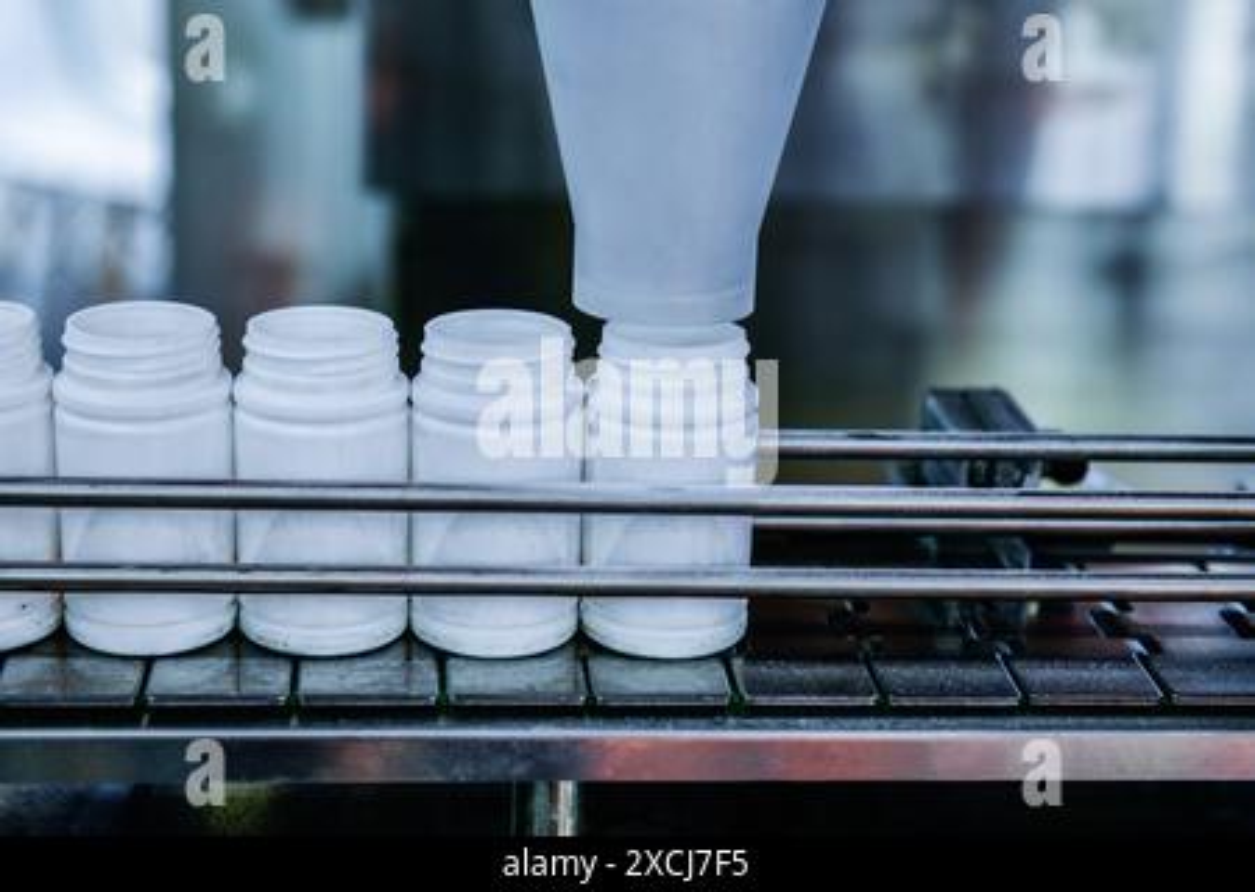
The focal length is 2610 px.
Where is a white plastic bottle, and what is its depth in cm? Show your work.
Location: (149, 436)
Edge pixels: (140, 302), (151, 653)
Span in the image = √((151 − 140)² + (653 − 302)²) = 351 px
Real span ≈ 9.6 cm
Distance from the camera = focal length × real span / span in the image = 2610 × 9.6 / 351 = 71.4 cm
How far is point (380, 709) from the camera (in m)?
0.70
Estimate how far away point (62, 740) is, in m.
0.69
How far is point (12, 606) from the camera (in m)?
0.73
